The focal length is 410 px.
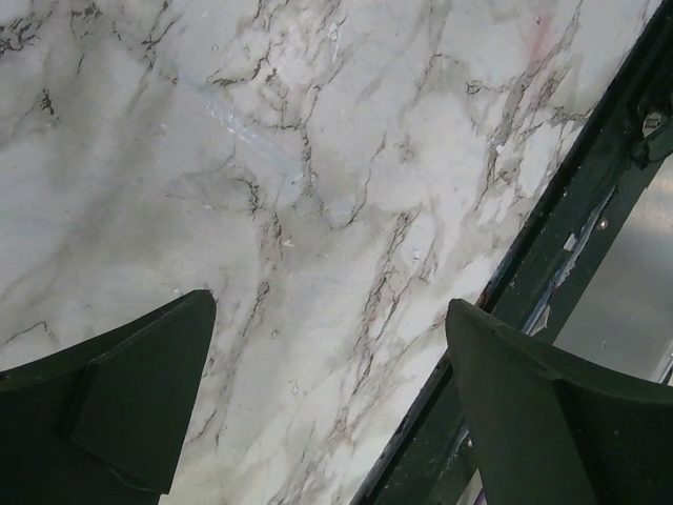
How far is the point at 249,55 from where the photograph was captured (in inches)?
6.80

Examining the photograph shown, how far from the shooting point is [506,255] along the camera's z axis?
32.6 cm

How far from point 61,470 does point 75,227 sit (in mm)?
113

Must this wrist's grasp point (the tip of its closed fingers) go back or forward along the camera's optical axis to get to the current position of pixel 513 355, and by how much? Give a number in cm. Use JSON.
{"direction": "back", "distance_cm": 5.9}

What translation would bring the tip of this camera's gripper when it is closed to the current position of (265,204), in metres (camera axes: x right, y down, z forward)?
(-0.029, -0.044, 0.049)

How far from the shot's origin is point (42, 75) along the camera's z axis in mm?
138

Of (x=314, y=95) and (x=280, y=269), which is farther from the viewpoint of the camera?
(x=280, y=269)

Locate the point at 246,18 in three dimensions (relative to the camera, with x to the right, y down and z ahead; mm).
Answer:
(-38, -98, 167)

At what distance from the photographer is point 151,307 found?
184mm

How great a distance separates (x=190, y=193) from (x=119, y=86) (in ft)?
0.156

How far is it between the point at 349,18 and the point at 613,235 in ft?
1.195

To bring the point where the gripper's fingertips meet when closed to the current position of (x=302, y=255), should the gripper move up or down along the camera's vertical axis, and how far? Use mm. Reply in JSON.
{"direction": "up", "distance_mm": 20}

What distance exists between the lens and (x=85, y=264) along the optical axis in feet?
0.538

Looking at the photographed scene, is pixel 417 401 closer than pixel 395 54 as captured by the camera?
No

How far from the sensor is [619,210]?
15.92 inches

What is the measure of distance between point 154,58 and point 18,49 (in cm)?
4.1

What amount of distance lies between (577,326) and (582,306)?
2.4 cm

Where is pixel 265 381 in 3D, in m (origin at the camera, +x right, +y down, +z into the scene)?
(-0.042, 0.070, 0.233)

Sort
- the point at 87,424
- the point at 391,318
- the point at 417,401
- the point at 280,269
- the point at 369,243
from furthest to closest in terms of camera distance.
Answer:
the point at 417,401
the point at 391,318
the point at 369,243
the point at 280,269
the point at 87,424

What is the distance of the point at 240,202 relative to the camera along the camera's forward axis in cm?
19.1

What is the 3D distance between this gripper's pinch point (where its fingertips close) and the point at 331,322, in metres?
0.099

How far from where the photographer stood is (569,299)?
0.406 meters

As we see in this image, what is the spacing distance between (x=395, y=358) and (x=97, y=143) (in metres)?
0.221

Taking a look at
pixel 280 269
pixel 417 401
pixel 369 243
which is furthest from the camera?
pixel 417 401

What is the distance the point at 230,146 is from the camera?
0.181 m

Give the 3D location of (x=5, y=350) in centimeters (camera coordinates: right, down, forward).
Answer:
(-12.9, 3.6, 15.8)
